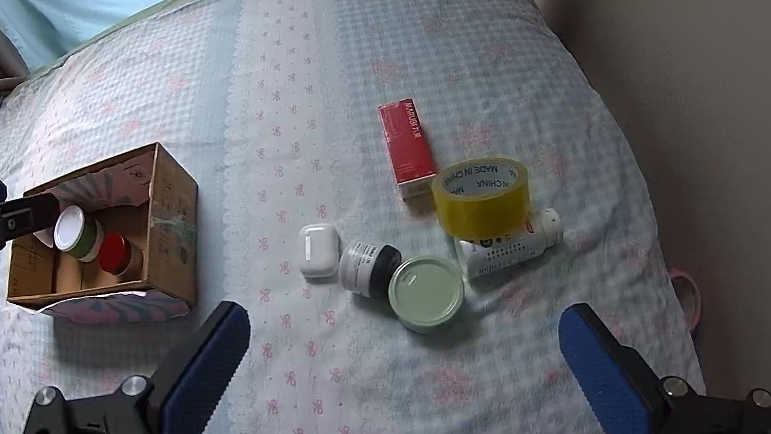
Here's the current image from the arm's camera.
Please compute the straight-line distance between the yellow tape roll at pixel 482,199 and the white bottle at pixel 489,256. 5.9 cm
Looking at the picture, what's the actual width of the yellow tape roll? 8.8 cm
